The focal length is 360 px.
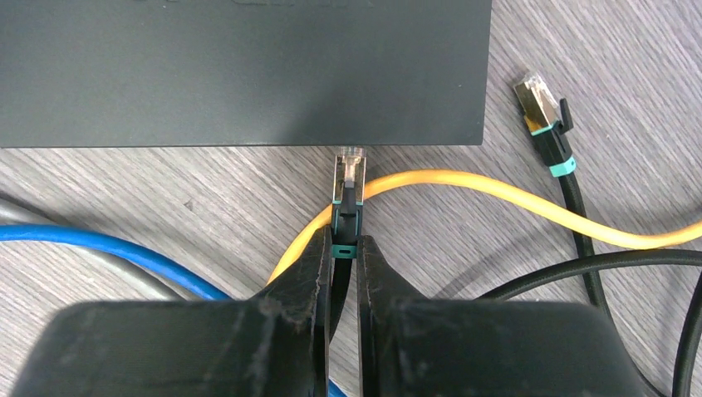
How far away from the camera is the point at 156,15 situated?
0.367 feet

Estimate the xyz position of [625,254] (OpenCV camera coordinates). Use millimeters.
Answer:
(121, 25, 156)

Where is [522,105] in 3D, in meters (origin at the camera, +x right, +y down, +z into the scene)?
(0.071, -0.038, 0.146)

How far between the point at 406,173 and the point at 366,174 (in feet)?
0.058

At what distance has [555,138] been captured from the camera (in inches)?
5.68

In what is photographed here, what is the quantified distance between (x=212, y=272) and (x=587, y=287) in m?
0.173

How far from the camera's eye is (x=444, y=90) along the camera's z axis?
125mm

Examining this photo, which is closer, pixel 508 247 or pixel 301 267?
pixel 301 267

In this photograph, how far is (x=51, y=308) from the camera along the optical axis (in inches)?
5.84

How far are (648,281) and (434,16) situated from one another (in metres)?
0.171

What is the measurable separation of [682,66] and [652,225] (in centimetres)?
7.4

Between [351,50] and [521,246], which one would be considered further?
[521,246]

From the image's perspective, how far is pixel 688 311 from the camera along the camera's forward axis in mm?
175

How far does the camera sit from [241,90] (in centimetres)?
12.1

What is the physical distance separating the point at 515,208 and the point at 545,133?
0.119ft

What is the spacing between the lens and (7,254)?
0.467 ft

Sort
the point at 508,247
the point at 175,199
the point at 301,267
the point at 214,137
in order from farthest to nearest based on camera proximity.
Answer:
the point at 508,247, the point at 175,199, the point at 214,137, the point at 301,267

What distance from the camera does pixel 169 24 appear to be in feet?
0.376

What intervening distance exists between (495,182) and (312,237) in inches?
2.86

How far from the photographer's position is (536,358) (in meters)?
0.031

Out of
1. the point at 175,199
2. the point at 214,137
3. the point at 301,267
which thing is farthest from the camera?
the point at 175,199

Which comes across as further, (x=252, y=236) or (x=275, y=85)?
(x=252, y=236)

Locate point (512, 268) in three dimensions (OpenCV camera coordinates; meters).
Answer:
(0.076, 0.033, 0.169)
